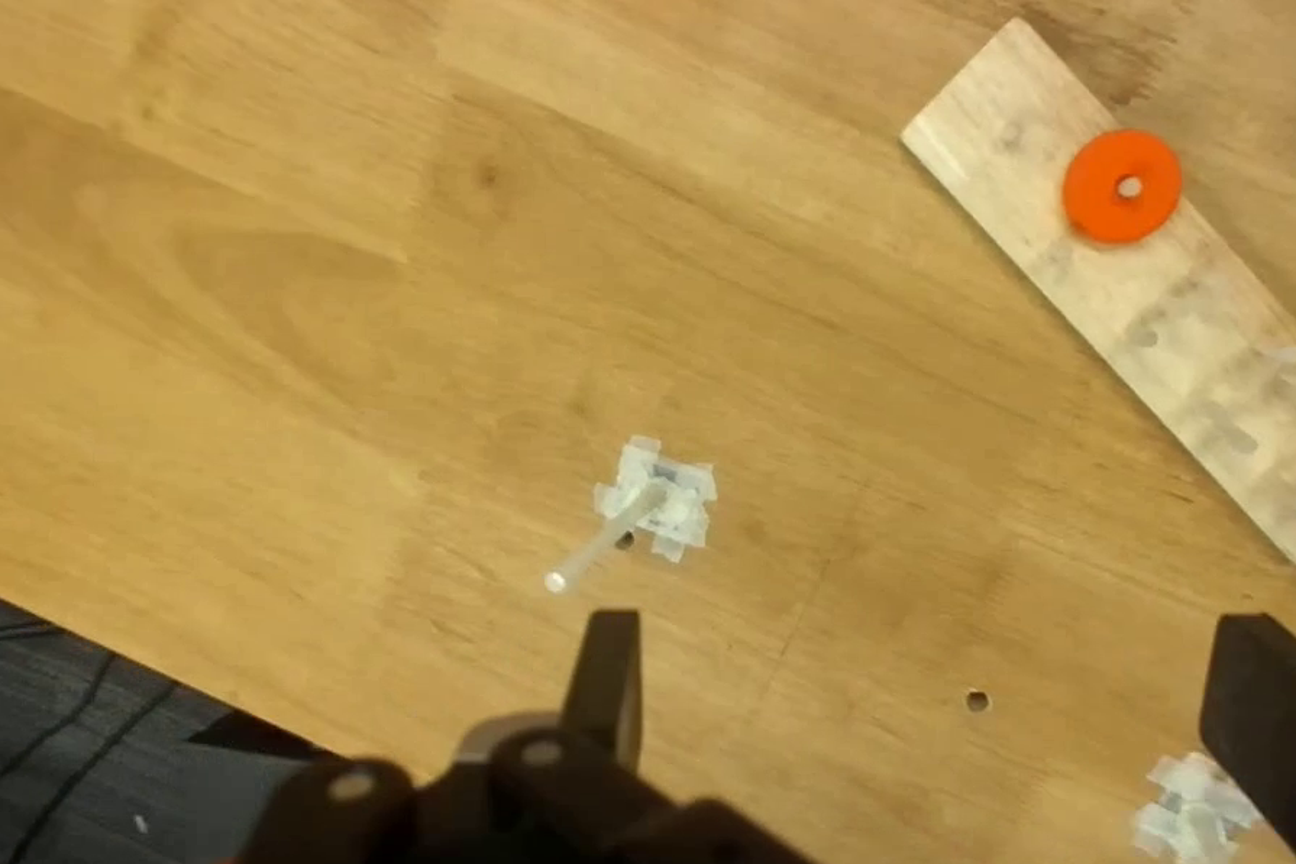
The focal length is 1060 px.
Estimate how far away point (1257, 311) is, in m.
0.370
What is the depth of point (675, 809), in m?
0.097
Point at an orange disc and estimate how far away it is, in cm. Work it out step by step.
Position in the image: (1120, 193)
Opposite edges: (1063, 186), (1180, 186)
Size in pixels = 1180 − 1063 = 117 px
Physical size ≈ 3.8 cm
Distance from the camera = focal length × physical size ÷ size in pixels = 1060 × 3.8 ÷ 117 = 34.4 cm
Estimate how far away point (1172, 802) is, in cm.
43.0
